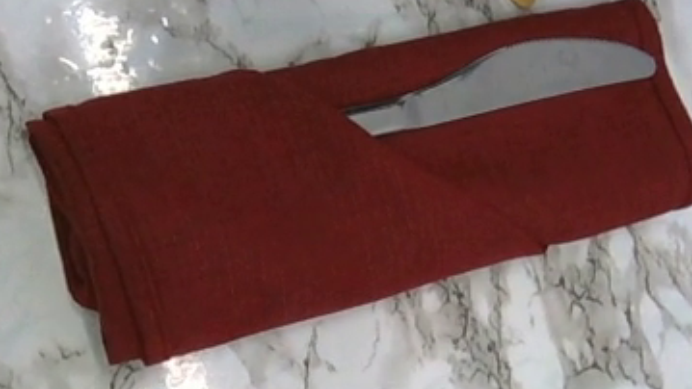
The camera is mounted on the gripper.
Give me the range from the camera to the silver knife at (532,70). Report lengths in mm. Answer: 292
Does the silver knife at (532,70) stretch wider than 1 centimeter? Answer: yes
